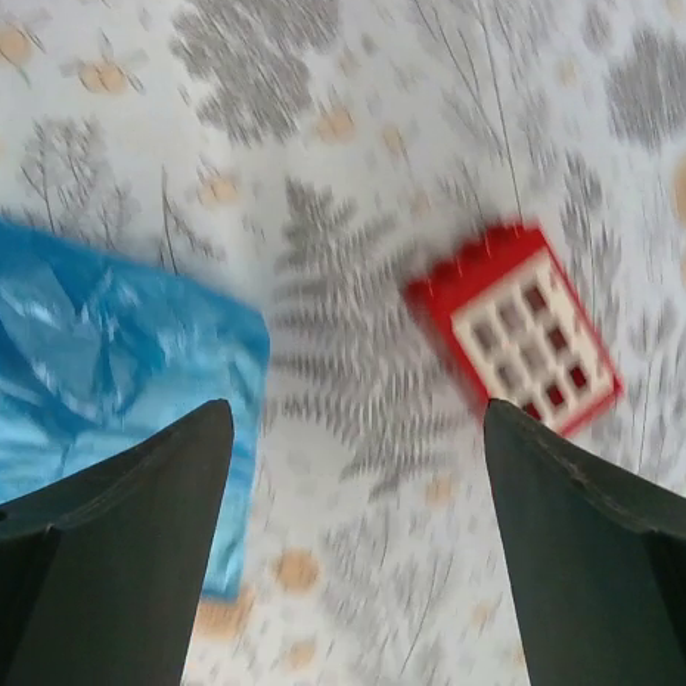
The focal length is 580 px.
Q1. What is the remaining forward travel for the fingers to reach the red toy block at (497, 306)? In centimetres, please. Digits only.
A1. 9.3

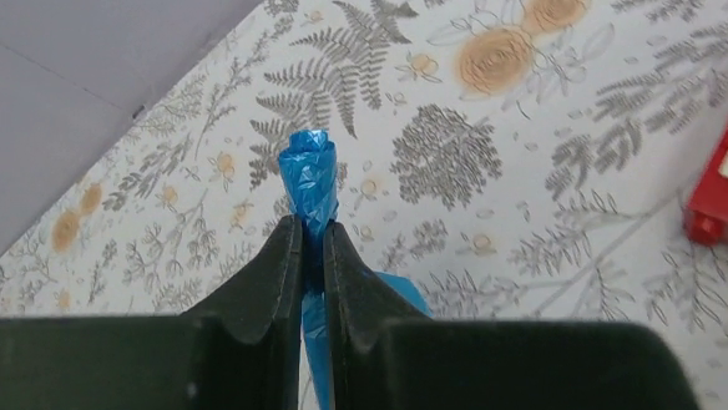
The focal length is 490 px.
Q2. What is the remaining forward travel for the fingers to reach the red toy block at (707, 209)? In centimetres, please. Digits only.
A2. 1.6

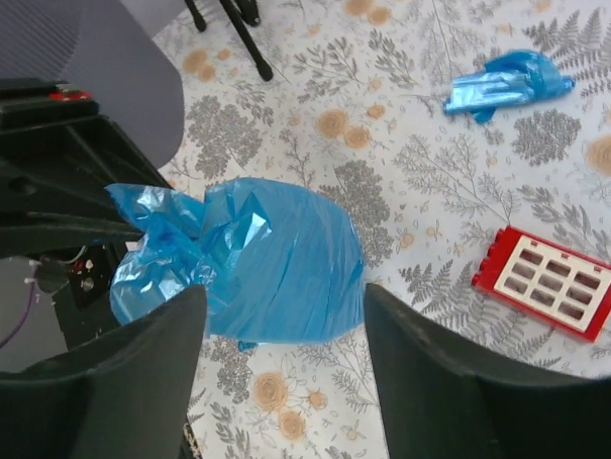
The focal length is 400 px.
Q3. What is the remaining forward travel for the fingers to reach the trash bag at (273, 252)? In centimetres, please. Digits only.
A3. 3.5

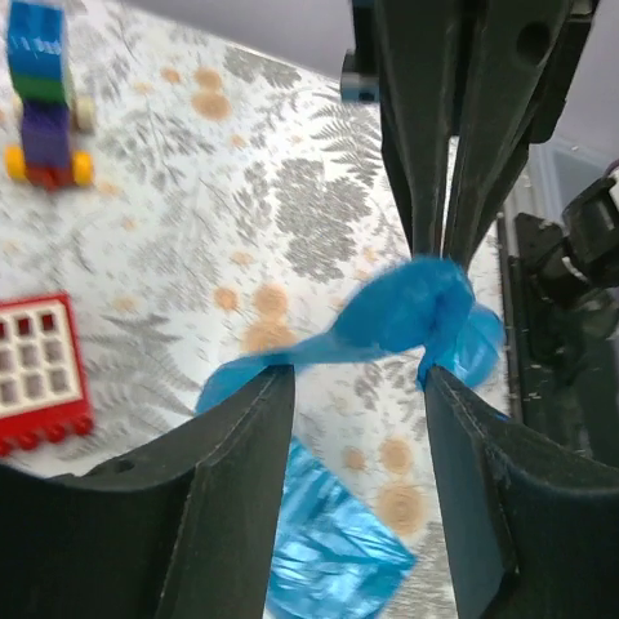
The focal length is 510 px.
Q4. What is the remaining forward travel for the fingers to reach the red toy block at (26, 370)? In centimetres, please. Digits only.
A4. 9.8

